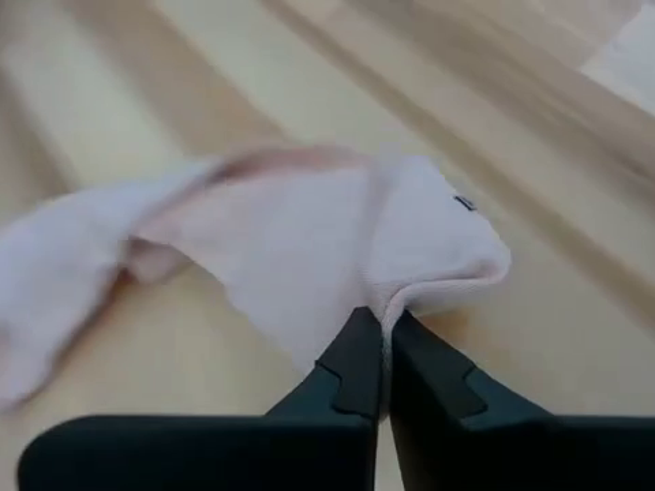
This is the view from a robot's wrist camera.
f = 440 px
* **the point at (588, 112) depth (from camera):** 143 millimeters
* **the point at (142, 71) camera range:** 223 millimeters
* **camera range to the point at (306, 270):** 150 millimeters
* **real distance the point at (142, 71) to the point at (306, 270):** 148 millimeters
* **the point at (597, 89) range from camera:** 145 millimeters
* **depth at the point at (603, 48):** 148 millimeters
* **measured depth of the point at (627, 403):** 118 millimeters
